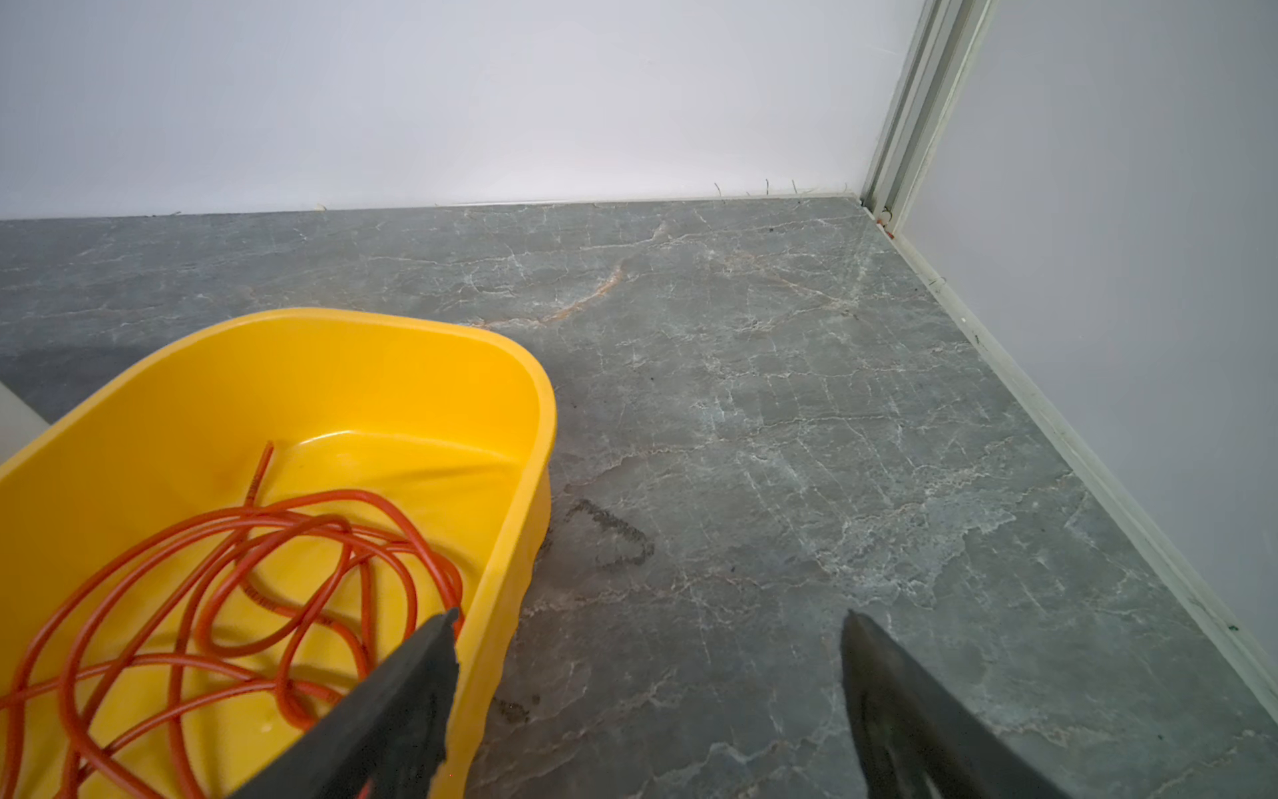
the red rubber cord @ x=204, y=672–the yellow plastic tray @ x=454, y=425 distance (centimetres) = 11
